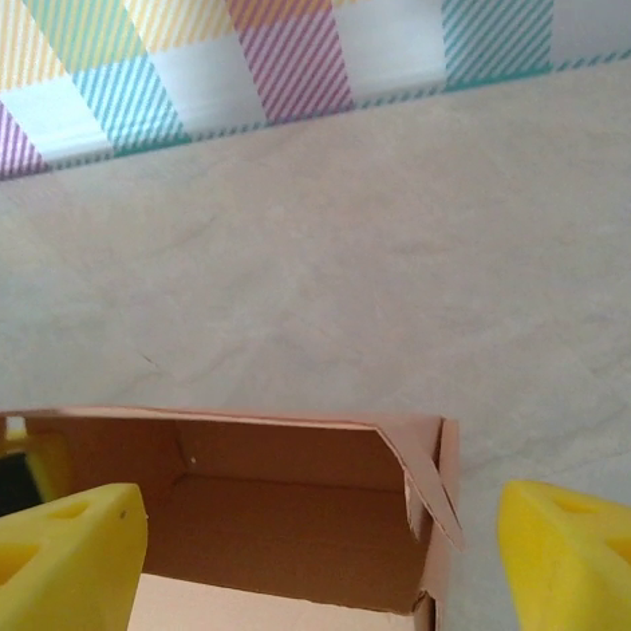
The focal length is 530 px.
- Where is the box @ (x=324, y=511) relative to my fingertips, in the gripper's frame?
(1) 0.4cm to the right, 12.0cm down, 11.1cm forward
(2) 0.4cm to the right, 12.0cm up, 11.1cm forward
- 1
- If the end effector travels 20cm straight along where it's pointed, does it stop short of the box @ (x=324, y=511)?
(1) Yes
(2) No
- 2
